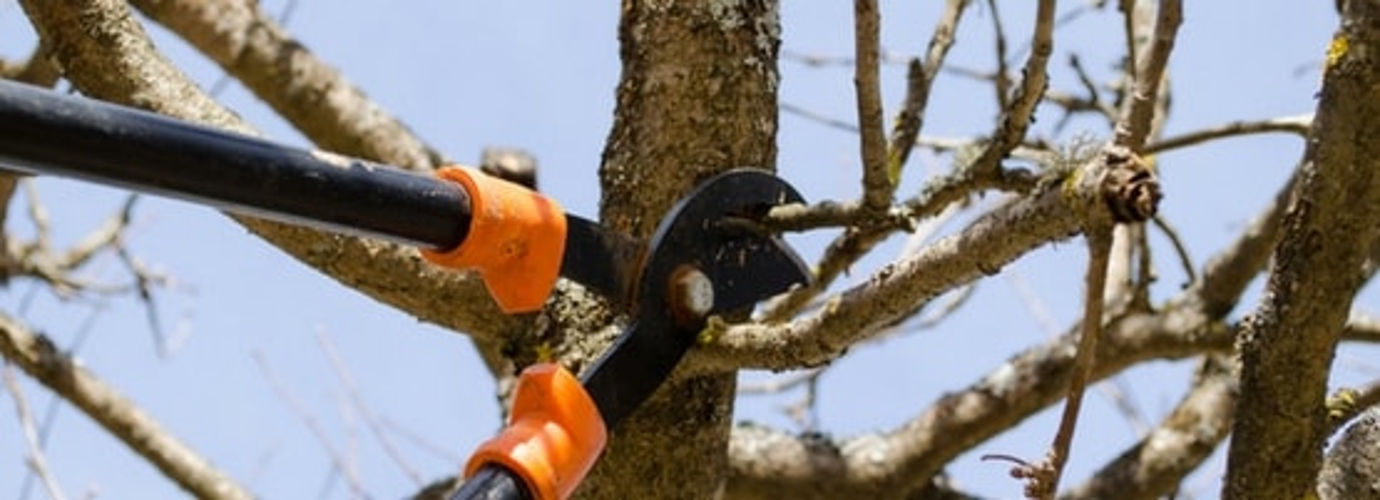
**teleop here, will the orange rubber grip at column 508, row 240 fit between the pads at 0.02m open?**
no

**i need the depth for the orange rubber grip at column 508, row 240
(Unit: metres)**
1.075m

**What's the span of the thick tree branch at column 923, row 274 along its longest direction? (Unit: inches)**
7.0in

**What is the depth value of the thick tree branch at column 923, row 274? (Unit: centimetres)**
108.8cm

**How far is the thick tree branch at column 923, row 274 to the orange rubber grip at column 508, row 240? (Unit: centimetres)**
15.9cm

